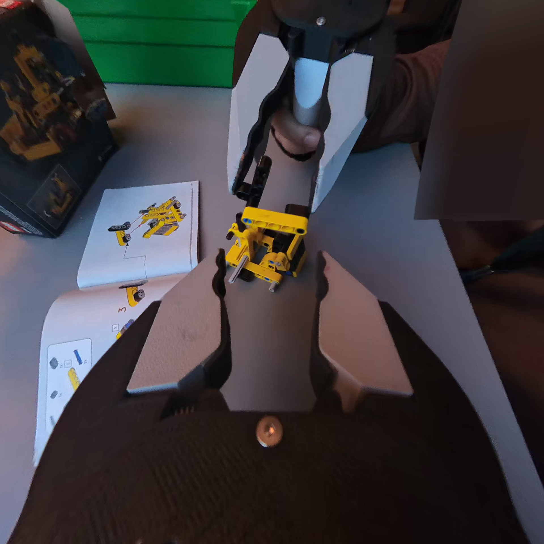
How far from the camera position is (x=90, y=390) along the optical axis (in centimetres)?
6.1

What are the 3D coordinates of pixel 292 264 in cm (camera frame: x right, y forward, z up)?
(1.6, 18.0, 0.6)

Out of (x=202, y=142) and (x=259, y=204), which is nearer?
(x=259, y=204)

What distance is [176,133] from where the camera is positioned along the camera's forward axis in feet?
0.999

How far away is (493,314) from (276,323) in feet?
0.613

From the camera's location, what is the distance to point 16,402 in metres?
0.154

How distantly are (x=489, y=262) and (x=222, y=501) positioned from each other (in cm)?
28.7

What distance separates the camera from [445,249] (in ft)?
0.723

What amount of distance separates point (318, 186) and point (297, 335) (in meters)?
0.110

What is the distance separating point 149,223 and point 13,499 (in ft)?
0.675

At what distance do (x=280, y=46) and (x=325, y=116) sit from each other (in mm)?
50

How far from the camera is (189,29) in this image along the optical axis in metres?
0.301

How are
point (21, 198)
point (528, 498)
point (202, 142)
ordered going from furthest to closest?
point (202, 142) → point (21, 198) → point (528, 498)

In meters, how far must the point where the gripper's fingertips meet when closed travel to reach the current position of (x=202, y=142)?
0.227

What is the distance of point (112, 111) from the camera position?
0.296 meters

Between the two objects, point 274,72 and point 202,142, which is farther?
point 202,142

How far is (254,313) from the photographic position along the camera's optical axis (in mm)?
187

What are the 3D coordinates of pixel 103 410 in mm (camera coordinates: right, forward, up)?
(-42, 57, -35)

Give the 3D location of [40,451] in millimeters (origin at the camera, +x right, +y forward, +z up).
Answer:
(-141, 140, -110)

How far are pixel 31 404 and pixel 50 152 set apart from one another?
0.207m

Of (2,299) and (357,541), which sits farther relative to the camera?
(2,299)

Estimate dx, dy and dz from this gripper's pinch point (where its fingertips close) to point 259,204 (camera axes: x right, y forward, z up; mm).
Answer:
(-13, 93, 57)

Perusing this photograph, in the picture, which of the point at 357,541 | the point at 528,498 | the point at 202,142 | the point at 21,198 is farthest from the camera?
the point at 202,142

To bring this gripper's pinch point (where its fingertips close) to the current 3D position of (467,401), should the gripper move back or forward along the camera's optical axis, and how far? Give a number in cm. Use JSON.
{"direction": "back", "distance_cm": 9.3}

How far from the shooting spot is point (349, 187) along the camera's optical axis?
261 mm

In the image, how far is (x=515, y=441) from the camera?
0.148m

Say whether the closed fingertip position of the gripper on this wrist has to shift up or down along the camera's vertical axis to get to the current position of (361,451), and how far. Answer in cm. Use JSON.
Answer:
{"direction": "down", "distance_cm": 5.2}
